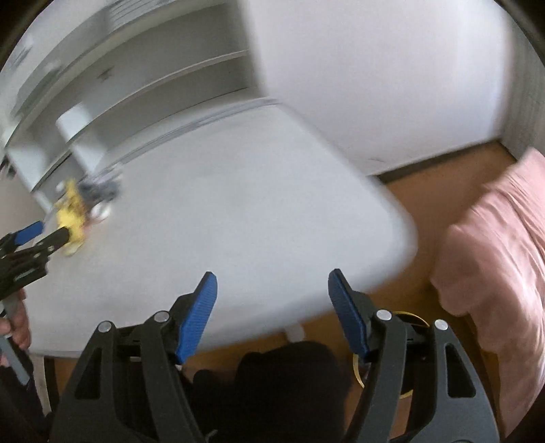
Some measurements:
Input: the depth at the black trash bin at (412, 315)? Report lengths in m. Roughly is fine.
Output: It's roughly 0.44 m from the lens.
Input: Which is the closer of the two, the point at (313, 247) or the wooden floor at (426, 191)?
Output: That would be the point at (313, 247).
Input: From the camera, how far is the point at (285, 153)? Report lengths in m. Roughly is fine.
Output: Roughly 0.25 m.
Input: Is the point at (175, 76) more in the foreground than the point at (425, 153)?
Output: yep
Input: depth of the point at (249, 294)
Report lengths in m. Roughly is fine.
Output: 0.15 m.
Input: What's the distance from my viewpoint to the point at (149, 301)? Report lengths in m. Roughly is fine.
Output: 0.16 m, roughly.
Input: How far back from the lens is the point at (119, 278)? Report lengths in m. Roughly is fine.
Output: Looks like 0.18 m.
